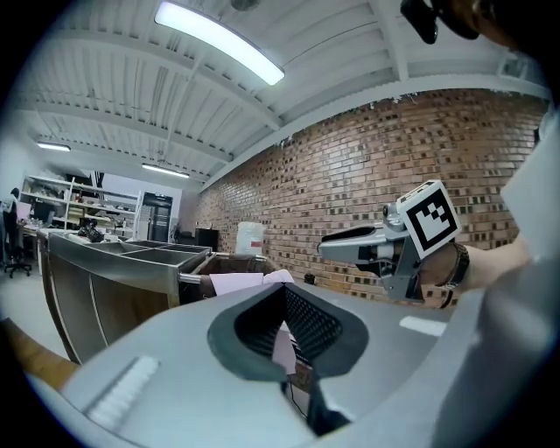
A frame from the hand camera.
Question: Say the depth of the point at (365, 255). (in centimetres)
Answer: 14.0cm

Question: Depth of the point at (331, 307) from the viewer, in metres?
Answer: 0.065m

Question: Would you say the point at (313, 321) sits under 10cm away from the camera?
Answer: yes

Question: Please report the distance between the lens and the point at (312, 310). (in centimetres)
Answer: 6.9cm

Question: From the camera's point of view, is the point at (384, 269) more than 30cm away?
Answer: no

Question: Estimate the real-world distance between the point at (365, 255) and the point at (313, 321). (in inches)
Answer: 4.3in

